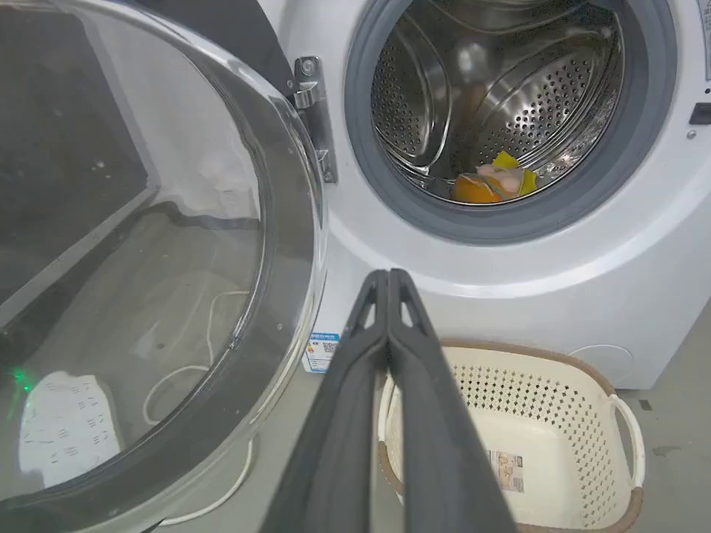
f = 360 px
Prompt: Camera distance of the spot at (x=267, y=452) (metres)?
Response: About 0.615 metres

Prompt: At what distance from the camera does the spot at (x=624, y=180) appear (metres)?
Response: About 0.382 metres

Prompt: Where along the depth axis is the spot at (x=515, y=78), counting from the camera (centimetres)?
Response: About 64.9 centimetres

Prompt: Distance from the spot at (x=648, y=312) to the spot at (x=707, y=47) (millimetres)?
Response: About 331 millimetres

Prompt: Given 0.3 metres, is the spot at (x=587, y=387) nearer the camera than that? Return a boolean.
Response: False

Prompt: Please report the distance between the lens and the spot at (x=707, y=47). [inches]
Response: About 11.4 inches

